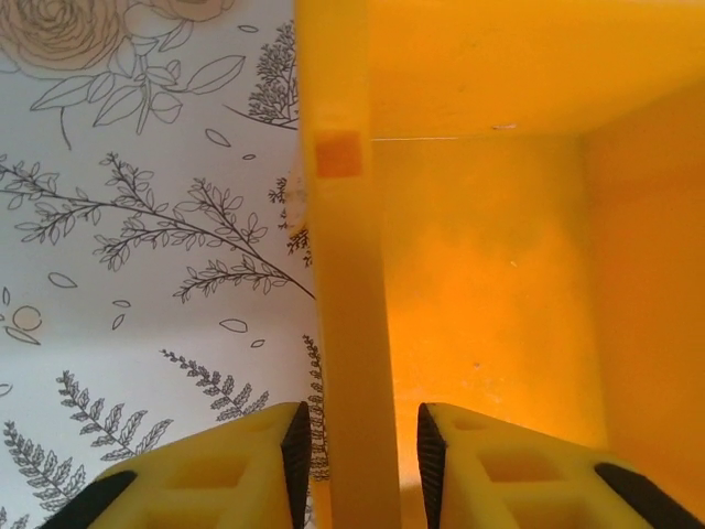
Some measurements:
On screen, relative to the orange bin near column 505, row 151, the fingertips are lower.
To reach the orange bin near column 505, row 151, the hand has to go right.
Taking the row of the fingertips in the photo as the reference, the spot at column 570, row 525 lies below it.
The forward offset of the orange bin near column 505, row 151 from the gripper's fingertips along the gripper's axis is 3.3 in.
